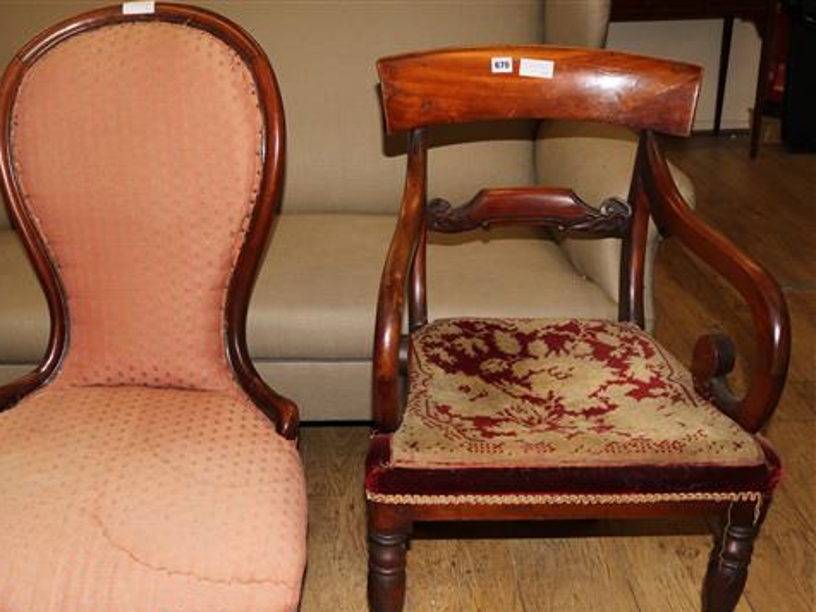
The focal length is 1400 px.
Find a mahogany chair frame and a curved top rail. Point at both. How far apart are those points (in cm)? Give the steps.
Mahogany chair frame: at (564, 212), depth ≈ 207.7 cm
Curved top rail: at (538, 88), depth ≈ 198.9 cm
Gap in the image plane ≈ 17.3 cm
Depth gap = 207.7 − 198.9 = 8.8 cm
Distance = √(gap in the image plane² + depth gap²) = √(17.3² + 8.8²) = 19.4 cm
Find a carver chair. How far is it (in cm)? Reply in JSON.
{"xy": [567, 367], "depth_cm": 197.0}
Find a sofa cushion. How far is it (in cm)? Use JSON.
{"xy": [282, 312], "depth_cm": 226.6}
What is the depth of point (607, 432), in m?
1.814
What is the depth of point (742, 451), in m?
1.780
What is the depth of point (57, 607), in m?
1.663
